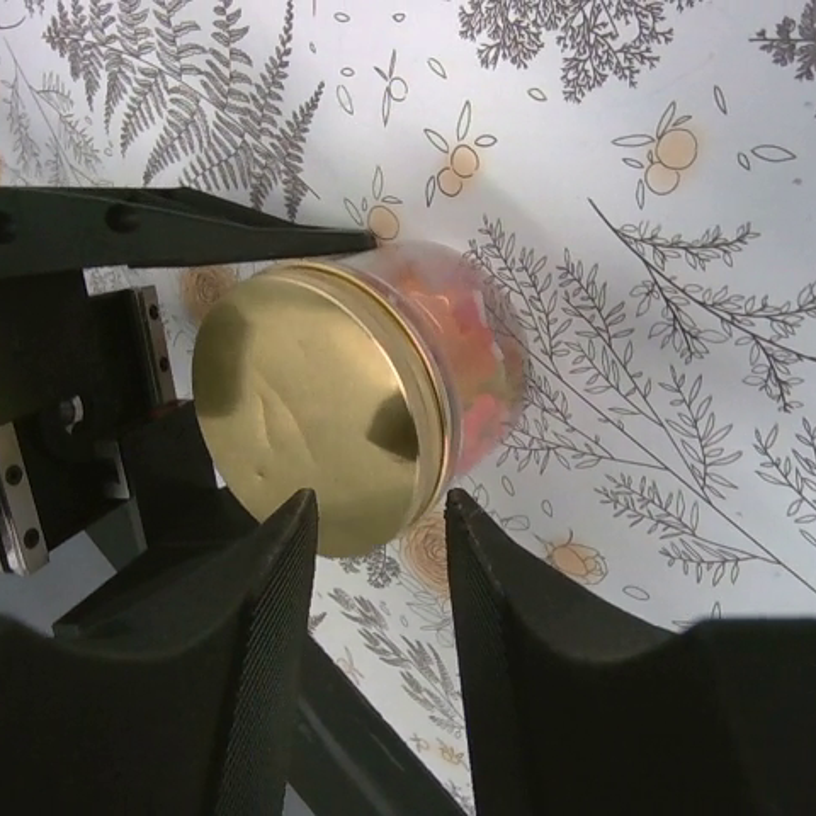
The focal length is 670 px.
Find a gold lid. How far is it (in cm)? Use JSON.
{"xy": [315, 395], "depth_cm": 17.4}
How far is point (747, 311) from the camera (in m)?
0.172
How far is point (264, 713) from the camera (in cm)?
8.3
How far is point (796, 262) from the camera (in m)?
0.162
